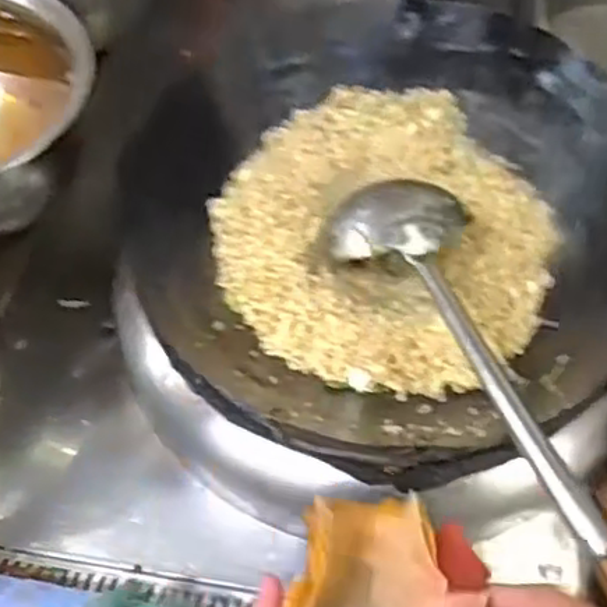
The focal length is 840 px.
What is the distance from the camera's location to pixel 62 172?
0.864m

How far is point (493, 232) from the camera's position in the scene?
29.51 inches

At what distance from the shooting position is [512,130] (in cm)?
81.6

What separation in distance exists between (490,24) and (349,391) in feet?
1.176

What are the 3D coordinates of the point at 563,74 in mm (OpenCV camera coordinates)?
(231, -199, 773)

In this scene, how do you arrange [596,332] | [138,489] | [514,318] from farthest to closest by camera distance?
[138,489], [514,318], [596,332]

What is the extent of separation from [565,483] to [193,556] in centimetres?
37.0

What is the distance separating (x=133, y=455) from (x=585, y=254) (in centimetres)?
45.6

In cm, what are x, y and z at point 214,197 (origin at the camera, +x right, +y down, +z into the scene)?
(-7.7, -8.9, 77.0)

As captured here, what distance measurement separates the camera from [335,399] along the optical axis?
0.698 meters

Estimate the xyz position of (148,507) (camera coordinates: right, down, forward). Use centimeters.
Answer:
(-14.6, 19.2, 78.1)

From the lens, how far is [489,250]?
0.750 meters

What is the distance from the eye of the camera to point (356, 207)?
722 millimetres

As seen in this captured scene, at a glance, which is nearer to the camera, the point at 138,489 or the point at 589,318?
the point at 589,318

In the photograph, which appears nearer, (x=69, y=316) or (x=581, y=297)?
(x=581, y=297)

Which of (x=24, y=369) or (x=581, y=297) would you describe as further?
(x=24, y=369)

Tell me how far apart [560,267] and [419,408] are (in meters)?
0.181

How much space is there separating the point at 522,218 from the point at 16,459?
548 mm

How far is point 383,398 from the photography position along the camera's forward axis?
689mm

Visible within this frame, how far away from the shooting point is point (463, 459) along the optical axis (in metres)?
0.687

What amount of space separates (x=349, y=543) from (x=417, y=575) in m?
0.052

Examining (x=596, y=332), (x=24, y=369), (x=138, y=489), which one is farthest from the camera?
(x=24, y=369)

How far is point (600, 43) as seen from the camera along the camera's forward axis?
973 millimetres
